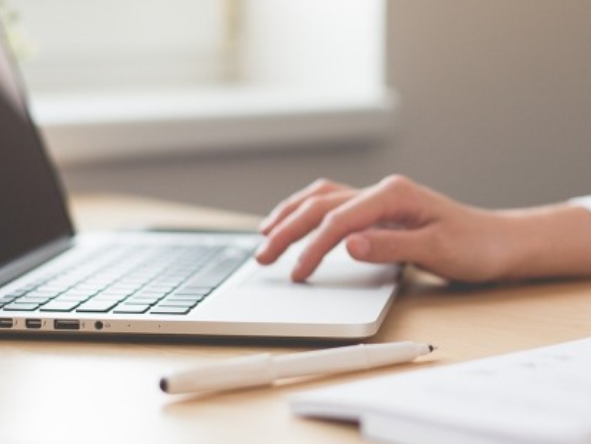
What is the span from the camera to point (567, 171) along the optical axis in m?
1.97

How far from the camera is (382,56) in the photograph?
1787 millimetres

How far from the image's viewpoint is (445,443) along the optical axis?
0.53 m

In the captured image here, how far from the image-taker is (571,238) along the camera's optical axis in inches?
38.6

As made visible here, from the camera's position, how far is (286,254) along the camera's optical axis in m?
1.02

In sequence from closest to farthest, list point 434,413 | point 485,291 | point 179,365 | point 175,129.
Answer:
1. point 434,413
2. point 179,365
3. point 485,291
4. point 175,129

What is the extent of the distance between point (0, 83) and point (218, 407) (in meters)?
0.55

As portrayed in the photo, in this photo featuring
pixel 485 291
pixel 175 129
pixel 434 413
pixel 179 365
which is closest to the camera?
pixel 434 413

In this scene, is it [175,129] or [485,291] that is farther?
[175,129]

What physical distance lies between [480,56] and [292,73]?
0.90 feet

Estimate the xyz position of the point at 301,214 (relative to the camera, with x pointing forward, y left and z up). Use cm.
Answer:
(92, 0, 1)

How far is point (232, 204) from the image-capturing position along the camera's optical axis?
171cm

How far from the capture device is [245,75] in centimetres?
200

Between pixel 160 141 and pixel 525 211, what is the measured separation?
69 cm

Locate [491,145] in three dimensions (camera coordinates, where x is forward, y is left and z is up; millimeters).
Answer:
(1894, -282, 110)

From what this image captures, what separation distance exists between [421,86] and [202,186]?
14.1 inches

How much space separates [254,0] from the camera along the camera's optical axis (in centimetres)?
197

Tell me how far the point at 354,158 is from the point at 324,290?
928 mm

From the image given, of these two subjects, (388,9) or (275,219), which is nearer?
(275,219)

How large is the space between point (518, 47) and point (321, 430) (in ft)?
4.61

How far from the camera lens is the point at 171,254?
1008 mm

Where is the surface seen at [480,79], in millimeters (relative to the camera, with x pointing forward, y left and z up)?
(1874, -263, 203)

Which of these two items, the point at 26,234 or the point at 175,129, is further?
the point at 175,129
